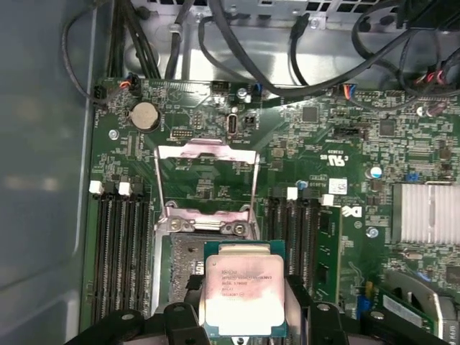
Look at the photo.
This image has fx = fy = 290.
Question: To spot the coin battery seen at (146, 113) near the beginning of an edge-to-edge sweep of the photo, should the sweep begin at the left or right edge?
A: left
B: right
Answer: A

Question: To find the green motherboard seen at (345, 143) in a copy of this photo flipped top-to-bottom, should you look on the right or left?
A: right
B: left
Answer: A

